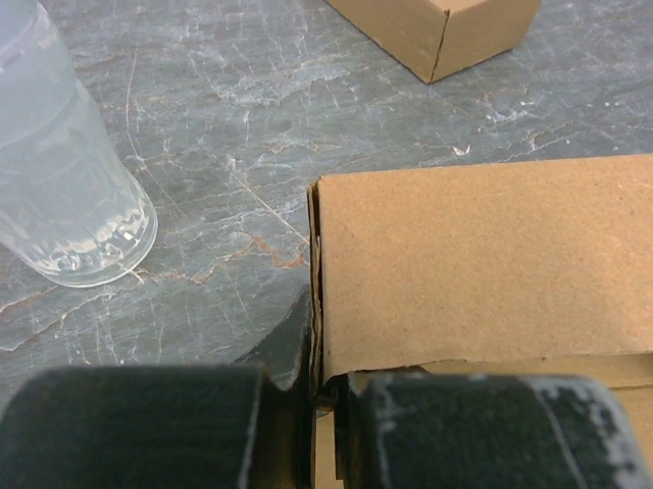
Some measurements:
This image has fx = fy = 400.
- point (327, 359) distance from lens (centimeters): 7
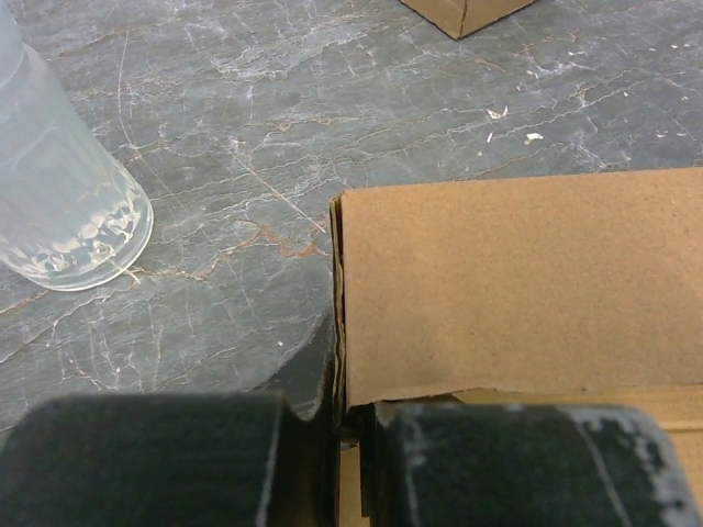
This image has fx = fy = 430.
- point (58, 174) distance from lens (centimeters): 15
